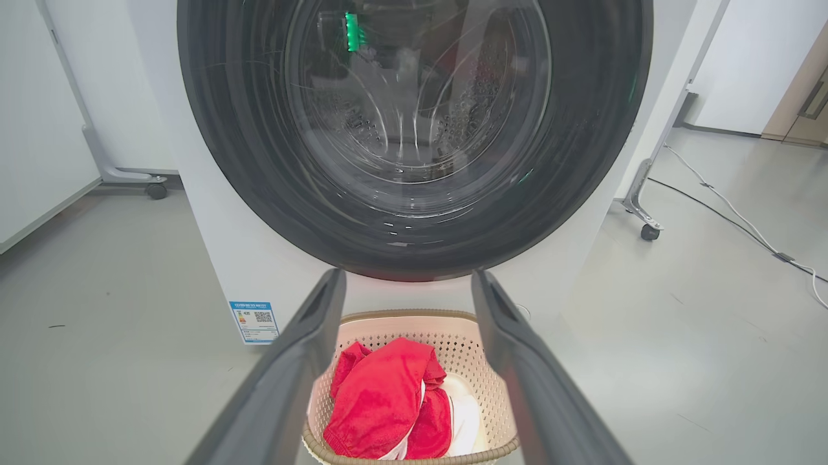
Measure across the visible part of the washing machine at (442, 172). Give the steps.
Physical span ~ 55.6 cm
Edges: (180, 172), (622, 172)
Span in the image = 622 - 180 = 442 px
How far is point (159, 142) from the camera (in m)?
0.91
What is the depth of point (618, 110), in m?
0.34
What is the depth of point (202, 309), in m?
0.59
